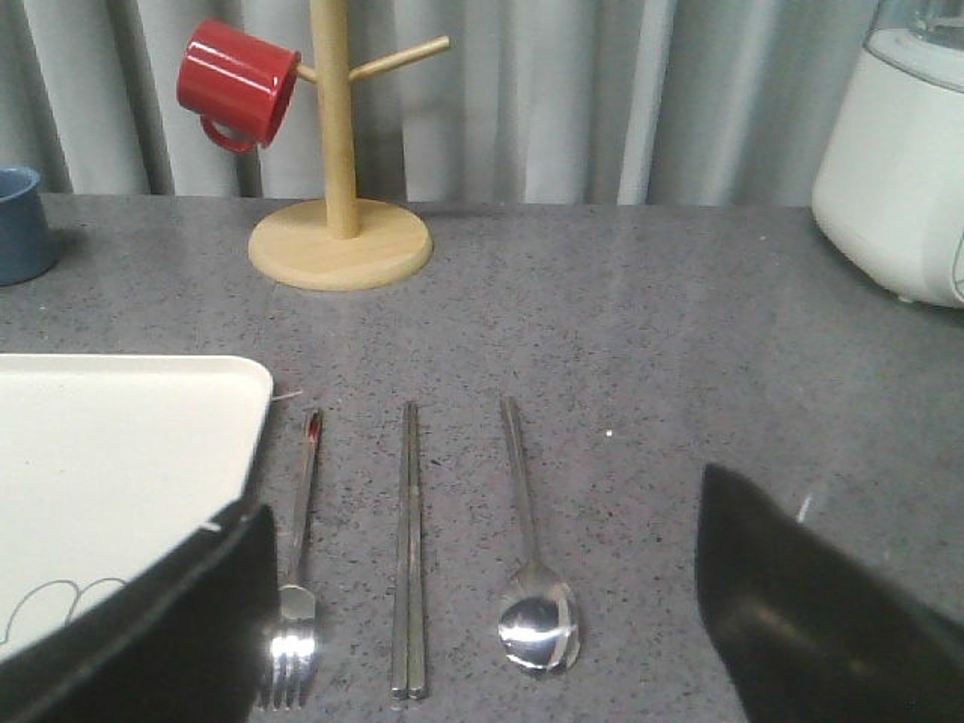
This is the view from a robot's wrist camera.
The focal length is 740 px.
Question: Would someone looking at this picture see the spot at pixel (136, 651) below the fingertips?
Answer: yes

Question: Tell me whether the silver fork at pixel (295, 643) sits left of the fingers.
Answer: yes

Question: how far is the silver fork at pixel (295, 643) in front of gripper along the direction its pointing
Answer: 16 centimetres

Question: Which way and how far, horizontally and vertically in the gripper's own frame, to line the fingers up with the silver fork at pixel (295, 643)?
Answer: left by 8 centimetres, down by 16 centimetres

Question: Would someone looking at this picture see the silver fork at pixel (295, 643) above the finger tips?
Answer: no

